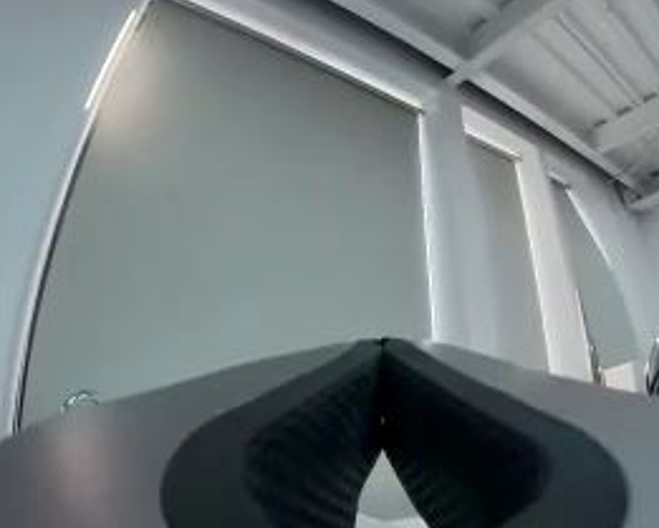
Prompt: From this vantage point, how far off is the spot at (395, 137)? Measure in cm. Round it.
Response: about 197 centimeters

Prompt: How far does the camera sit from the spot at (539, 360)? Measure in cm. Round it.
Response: about 214 centimeters

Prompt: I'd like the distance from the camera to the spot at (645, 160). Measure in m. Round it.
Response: about 3.00 meters

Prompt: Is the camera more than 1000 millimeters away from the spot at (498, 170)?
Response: yes

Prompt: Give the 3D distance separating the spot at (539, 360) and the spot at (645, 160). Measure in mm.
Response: about 2630 millimeters

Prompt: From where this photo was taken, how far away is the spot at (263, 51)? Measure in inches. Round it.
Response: about 64 inches

